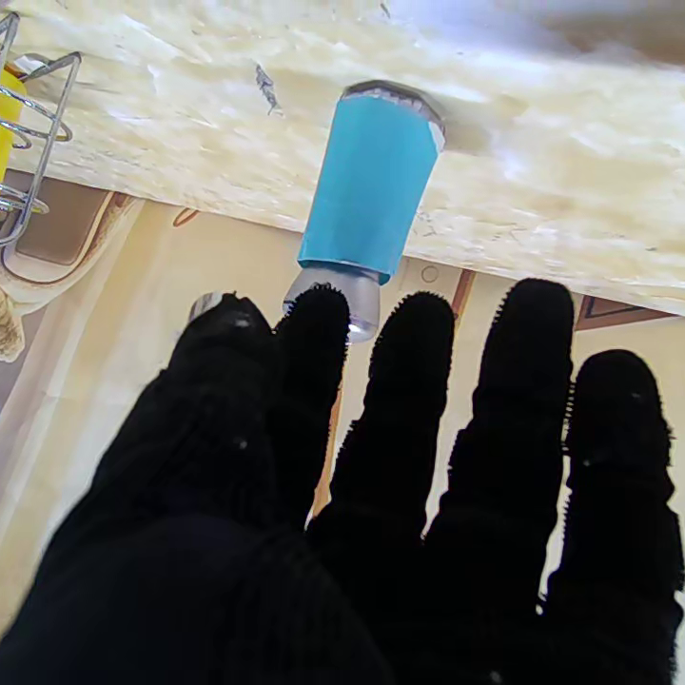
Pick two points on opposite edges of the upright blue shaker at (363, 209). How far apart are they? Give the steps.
Actual size ≈ 3.8 cm
Edge pixels: (314, 192), (411, 227)
Size in the image = √((411 − 314)² + (227 − 192)²) = 103 px
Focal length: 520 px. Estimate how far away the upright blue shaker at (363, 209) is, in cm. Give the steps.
Depth = focal length × actual size / size in the image = 520 × 3.8 / 103 = 19.2 cm
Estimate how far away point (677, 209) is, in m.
0.21
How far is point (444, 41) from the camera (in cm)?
15.2
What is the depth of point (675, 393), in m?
0.36
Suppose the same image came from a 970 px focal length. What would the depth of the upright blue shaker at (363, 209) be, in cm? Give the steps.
Depth = focal length × actual size / size in the image = 970 × 3.8 / 103 = 35.8 cm
